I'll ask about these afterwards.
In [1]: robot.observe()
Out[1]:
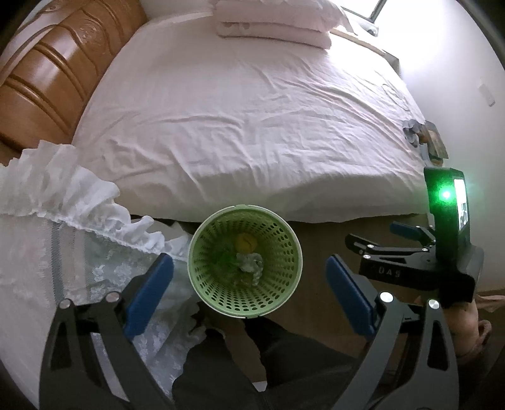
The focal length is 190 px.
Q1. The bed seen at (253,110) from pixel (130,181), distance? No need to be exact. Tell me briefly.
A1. Straight line: 44 cm.

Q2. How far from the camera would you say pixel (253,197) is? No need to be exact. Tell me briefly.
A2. 52 cm from the camera.

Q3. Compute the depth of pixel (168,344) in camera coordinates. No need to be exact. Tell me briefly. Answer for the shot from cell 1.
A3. 45 cm.

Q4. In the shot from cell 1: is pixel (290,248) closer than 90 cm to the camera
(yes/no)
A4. Yes

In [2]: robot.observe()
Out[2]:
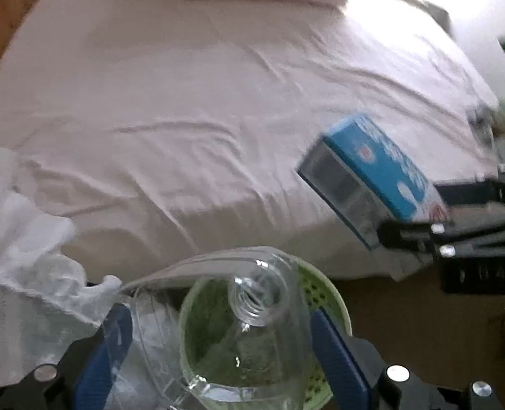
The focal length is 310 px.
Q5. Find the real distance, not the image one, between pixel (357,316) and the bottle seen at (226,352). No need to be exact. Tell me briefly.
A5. Somewhere around 95 cm.

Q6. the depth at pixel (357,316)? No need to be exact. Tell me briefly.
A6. 95 cm.

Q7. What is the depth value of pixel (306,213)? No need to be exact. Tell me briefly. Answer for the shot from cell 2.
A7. About 57 cm from the camera.

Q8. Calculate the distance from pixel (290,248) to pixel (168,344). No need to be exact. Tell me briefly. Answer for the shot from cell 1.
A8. Best guess: 49 cm.

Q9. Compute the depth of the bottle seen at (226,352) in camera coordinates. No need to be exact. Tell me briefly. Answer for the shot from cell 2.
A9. Somewhere near 12 cm.

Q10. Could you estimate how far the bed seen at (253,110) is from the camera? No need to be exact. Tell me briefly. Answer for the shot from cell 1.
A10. 59 cm or so.

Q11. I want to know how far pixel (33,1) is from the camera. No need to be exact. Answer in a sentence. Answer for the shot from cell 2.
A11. That's 82 cm.

